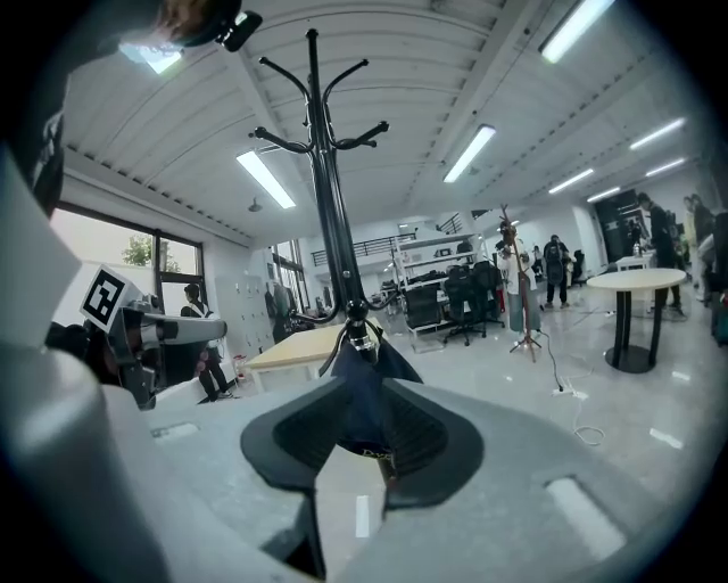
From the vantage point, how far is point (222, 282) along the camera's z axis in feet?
7.809

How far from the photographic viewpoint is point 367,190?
2877mm

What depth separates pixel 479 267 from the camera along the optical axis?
2.402 metres

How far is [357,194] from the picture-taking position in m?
2.912

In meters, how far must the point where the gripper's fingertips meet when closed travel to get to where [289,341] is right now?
1.689

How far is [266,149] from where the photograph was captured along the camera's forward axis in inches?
13.27

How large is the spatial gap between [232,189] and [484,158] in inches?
155.66

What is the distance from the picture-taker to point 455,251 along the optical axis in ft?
11.608

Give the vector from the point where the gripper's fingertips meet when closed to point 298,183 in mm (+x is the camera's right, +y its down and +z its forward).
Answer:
(-919, -1548, 1916)

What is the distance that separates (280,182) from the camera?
166.8cm

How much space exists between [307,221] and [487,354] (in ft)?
12.903

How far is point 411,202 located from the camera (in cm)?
332.8

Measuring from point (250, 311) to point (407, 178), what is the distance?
143.64 inches

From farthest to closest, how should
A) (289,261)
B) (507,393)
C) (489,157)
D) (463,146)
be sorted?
(289,261)
(489,157)
(463,146)
(507,393)

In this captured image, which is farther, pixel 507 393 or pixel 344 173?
pixel 344 173

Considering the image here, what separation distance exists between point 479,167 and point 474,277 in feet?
5.760

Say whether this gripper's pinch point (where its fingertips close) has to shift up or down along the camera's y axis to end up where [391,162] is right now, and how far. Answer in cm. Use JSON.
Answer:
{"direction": "up", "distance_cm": 201.3}

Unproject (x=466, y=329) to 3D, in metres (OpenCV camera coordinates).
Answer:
(1.715, 0.625, 2.636)

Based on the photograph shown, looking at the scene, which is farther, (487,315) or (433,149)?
(487,315)

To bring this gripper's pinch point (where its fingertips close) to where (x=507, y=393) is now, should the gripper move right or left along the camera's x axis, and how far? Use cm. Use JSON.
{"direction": "right", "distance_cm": 120.2}

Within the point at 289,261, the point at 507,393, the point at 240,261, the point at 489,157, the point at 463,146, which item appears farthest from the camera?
the point at 289,261

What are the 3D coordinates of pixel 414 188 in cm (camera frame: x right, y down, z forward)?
(93.1, -201.3, 293.0)

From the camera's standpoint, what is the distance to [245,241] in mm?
3263

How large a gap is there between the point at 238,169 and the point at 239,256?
2123 mm

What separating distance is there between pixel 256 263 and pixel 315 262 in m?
1.507

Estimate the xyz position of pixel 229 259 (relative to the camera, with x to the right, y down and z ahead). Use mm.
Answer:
(-2724, -675, 2837)

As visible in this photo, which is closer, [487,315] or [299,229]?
[487,315]
